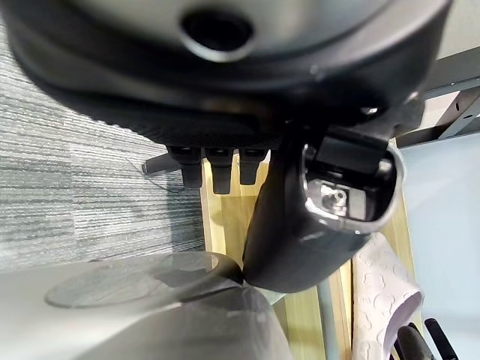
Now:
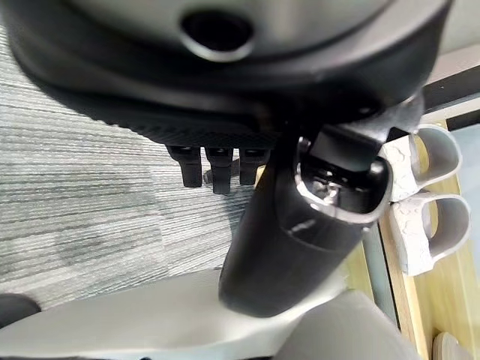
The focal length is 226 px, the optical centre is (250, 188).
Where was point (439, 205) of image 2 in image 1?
hidden
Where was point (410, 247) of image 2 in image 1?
hidden
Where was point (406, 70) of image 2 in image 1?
on the gripper
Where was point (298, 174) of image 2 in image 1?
moved
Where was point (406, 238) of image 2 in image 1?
hidden
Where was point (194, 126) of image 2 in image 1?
on the gripper
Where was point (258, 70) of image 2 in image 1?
on the gripper
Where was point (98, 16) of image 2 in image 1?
on the gripper
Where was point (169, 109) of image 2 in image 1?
on the gripper
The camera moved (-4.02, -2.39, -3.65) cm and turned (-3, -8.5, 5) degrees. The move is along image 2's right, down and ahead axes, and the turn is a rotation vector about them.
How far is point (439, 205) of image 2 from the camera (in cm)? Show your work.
Same point in image 1: hidden, so can't triangulate
Estimated depth ≈ 31.9 cm
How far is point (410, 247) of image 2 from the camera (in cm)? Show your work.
Same point in image 1: hidden, so can't triangulate
Estimated depth ≈ 24.0 cm
